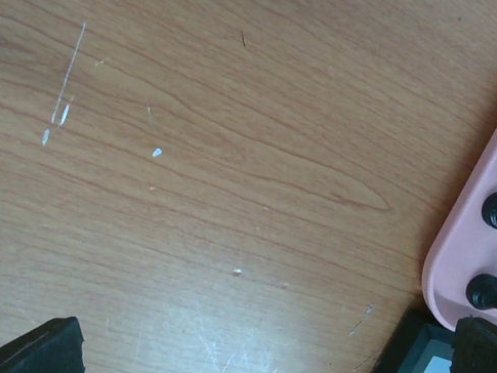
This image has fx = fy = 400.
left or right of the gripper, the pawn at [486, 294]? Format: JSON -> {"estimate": "right"}
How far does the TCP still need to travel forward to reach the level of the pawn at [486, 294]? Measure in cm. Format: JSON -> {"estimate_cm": 8.9}
